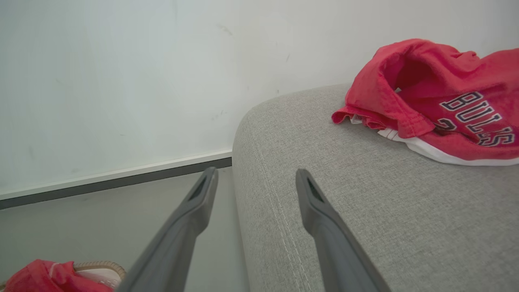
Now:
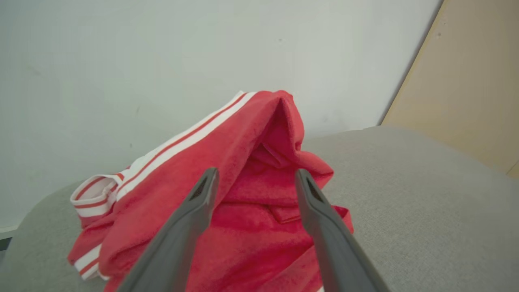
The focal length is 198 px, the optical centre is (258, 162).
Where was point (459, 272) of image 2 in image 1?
out of view
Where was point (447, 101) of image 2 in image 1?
out of view
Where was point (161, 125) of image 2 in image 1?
[292, 63]
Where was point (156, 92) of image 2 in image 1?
[291, 30]
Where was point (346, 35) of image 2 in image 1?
out of view
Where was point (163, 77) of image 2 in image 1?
[298, 13]
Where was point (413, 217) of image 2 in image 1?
out of view
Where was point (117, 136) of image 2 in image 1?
[258, 76]
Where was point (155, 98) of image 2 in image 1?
[289, 36]
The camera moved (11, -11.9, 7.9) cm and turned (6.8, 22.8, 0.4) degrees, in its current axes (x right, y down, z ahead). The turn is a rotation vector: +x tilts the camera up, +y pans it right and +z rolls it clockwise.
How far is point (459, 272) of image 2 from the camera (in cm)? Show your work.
In image 1: out of view, so can't triangulate
Depth ≈ 20.5 cm
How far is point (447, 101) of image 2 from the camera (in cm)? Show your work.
In image 1: out of view, so can't triangulate
Depth ≈ 71.7 cm
